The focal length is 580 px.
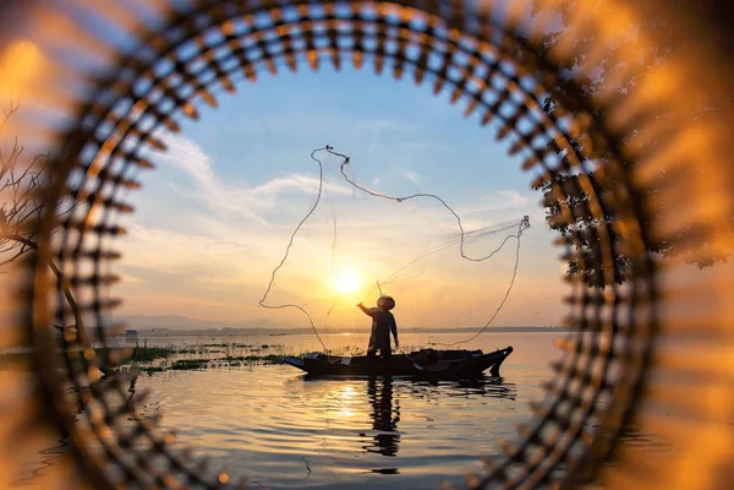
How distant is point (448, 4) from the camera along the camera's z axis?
8.93 ft

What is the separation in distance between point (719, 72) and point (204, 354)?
3566 centimetres

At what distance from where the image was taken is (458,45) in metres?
2.89

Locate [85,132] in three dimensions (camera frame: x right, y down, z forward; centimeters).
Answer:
(-136, -54, 280)

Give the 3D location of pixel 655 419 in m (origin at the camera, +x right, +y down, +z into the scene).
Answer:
(5.37, 3.25, 10.81)

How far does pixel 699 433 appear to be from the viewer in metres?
9.29

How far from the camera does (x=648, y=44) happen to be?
8508 mm

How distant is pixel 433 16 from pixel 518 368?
27.4 metres

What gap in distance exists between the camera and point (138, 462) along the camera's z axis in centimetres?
280

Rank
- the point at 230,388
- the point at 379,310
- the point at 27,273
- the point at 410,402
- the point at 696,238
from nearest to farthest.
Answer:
1. the point at 27,273
2. the point at 696,238
3. the point at 410,402
4. the point at 230,388
5. the point at 379,310

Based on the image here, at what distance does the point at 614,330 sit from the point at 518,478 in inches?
35.2

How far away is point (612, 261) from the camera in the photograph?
3.03m

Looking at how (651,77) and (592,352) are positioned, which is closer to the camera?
(592,352)

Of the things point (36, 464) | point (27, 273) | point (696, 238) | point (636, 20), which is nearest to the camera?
point (27, 273)

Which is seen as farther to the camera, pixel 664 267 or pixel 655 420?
pixel 655 420

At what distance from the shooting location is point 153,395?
16.0 meters

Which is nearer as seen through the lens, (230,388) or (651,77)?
(651,77)

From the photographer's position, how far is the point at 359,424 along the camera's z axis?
11.2m

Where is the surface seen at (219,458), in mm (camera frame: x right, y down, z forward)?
(-1968, 2850, 7738)

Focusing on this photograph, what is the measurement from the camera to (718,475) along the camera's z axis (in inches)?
232

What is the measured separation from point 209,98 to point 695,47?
4407 mm

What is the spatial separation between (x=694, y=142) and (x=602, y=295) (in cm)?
458

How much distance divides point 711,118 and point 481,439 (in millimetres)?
5978
